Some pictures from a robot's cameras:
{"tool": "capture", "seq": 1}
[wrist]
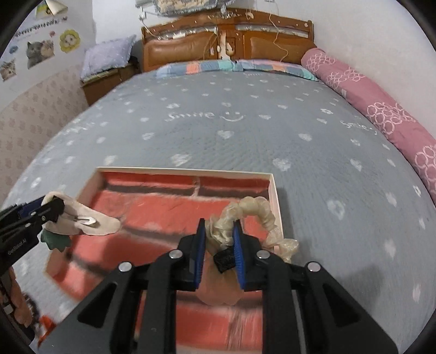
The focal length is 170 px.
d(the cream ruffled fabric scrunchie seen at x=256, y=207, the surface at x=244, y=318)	133 mm
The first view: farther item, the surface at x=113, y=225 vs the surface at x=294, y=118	the surface at x=294, y=118
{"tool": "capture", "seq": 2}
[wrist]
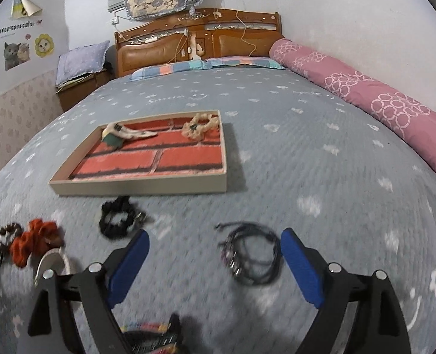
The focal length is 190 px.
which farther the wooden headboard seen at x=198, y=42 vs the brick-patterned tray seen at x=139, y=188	the wooden headboard
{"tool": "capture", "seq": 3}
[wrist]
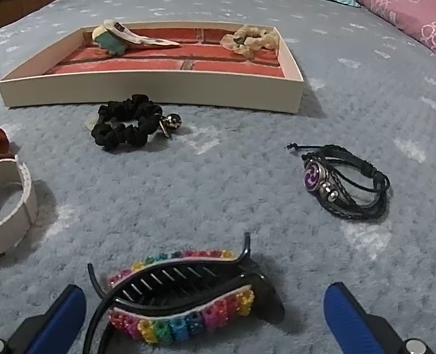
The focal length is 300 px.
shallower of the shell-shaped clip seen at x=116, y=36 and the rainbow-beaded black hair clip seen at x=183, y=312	the rainbow-beaded black hair clip
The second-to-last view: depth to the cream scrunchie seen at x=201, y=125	361 mm
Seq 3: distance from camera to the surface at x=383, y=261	146 mm
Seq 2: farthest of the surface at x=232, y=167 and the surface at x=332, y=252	the surface at x=232, y=167
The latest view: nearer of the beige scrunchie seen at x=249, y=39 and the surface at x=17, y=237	the surface at x=17, y=237
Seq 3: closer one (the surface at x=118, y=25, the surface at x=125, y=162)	the surface at x=125, y=162
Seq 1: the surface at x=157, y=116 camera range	505 mm
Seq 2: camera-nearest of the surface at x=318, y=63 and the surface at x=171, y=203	the surface at x=171, y=203
